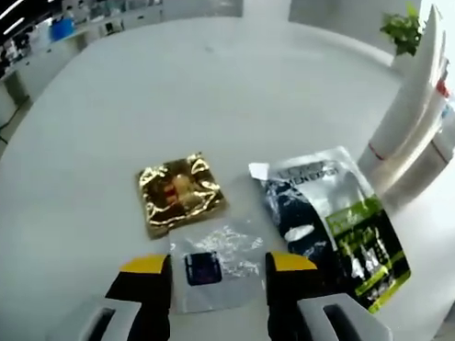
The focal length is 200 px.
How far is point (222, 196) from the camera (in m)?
0.15
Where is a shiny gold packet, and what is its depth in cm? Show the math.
Position in the image: (180, 191)
Edge pixels: (144, 206), (212, 177)
Apparent size = √((212 - 144)² + (206 - 177)²) = 74 px
Real size ≈ 6.1 cm
Depth = focal length · real size / apparent size = 200 · 6.1 / 74 = 16.5 cm
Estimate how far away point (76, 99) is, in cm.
26.9
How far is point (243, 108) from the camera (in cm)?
22.2
